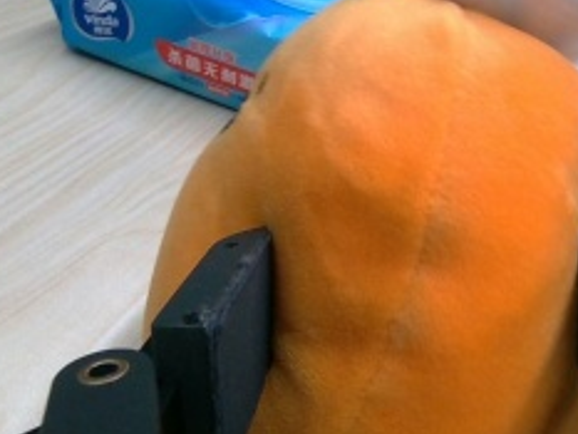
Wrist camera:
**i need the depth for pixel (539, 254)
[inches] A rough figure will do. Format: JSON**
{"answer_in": 3}

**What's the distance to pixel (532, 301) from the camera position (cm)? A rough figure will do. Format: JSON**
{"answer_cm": 7}

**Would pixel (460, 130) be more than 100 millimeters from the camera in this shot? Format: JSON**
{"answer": false}

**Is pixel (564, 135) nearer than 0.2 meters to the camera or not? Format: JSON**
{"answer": true}

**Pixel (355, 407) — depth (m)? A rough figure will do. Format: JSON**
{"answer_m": 0.08}

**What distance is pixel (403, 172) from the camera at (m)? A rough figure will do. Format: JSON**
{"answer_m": 0.08}

